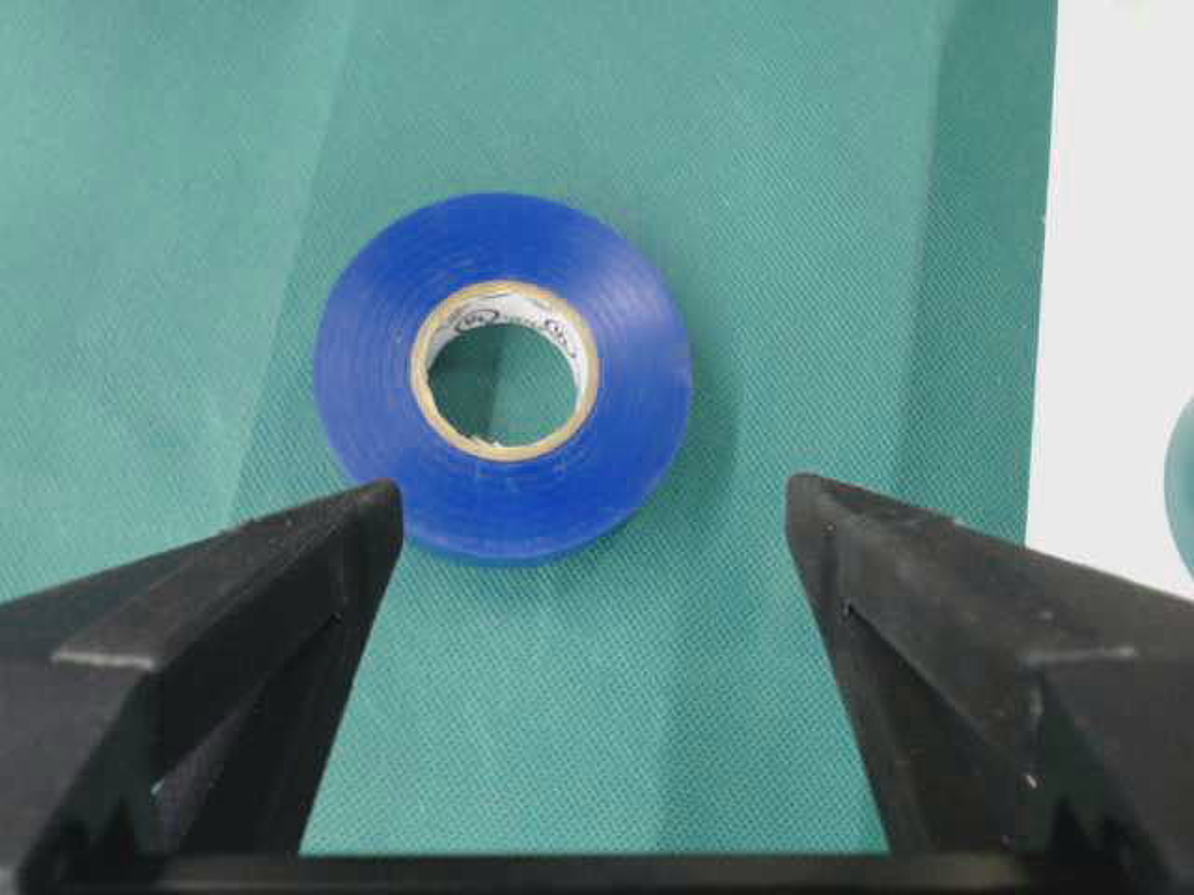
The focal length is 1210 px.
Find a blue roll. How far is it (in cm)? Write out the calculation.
Pixel: (471, 261)
Edges: (371, 242), (637, 508)
Apparent size = sqrt((637 - 371)^2 + (508 - 242)^2) = 376 px
Physical size ≈ 7.4 cm
Distance = focal length * physical size / apparent size = 1210 * 7.4 / 376 = 23.8 cm
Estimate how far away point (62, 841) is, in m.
0.079
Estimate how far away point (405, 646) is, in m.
0.240
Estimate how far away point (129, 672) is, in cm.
8.8
